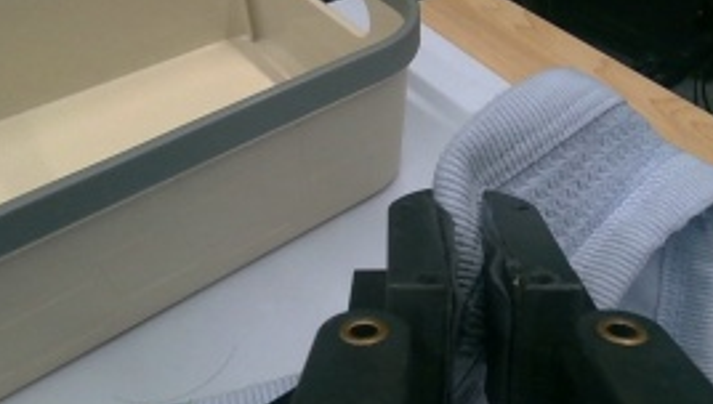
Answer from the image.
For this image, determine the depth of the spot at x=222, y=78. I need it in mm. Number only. 363
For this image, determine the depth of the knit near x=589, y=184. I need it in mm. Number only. 121
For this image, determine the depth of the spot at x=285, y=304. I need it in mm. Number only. 249
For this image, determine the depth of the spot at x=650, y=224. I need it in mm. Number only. 111
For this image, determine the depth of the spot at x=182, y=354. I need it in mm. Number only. 237
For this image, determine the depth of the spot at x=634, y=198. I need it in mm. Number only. 119
